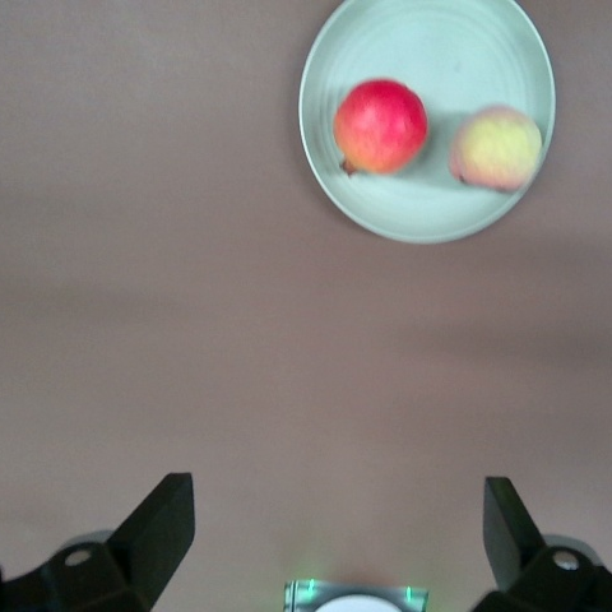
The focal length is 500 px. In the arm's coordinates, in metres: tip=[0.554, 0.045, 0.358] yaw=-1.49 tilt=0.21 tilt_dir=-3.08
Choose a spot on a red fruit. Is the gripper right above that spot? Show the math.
Red fruit: pixel (379, 124)
Going straight down, the gripper lands at: (361, 252)
Offset right in the image ~ 0.017 m
Offset up in the image ~ 0.120 m
Image right, in the arm's axes = (cos(yaw), sin(yaw)) = (cos(-1.49), sin(-1.49)) = (0.081, -0.997)
Image up, in the arm's axes = (-sin(yaw), cos(yaw)) = (0.997, 0.081)
Move = offset right * image right + offset up * image up = 0.017 * (0.081, -0.997) + 0.120 * (0.997, 0.081) = (0.121, -0.007) m
New position = tip + move = (0.554, 0.045) + (0.121, -0.007) = (0.675, 0.038) m
Length of the move = sqrt(0.121**2 + (-0.007)**2) = 0.121 m
Lined up (within 0.02 m)? 0.121 >= 0.02, so no
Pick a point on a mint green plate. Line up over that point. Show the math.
Mint green plate: pixel (469, 56)
Going straight down, the gripper lands at: (361, 252)
Offset right in the image ~ 0.099 m
Offset up in the image ~ 0.179 m
Image right, in the arm's axes = (cos(yaw), sin(yaw)) = (cos(-1.49), sin(-1.49)) = (0.081, -0.997)
Image up, in the arm's axes = (-sin(yaw), cos(yaw)) = (0.997, 0.081)
Move = offset right * image right + offset up * image up = 0.099 * (0.081, -0.997) + 0.179 * (0.997, 0.081) = (0.186, -0.084) m
New position = tip + move = (0.554, 0.045) + (0.186, -0.084) = (0.740, -0.039) m
Length of the move = sqrt(0.186**2 + (-0.084)**2) = 0.204 m
Lined up before the move (within 0.02 m)? 0.204 >= 0.02, so no
